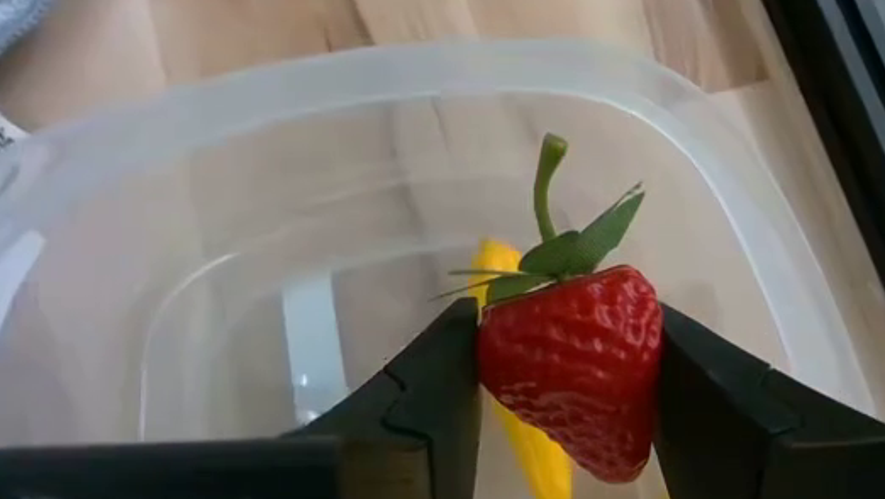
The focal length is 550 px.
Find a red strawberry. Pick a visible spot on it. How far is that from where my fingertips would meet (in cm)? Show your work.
Where the fingertips would meet: at (571, 323), depth: about 10.9 cm
Red strawberry: at (568, 340), depth: about 8.6 cm
Forward = object depth - fingertip depth = 8.6 - 10.9 = -2.3 cm
Right of the fingertips: about -0.3 cm
Down from the fingertips: about -0.1 cm
Total distance = sqrt(forward^2 + right^2 + down^2) = sqrt((-2.3)^2 + (-0.3)^2 + (-0.1)^2) = 2.3 cm
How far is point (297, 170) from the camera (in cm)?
15.0
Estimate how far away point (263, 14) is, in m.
0.158
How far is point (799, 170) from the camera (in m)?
0.174
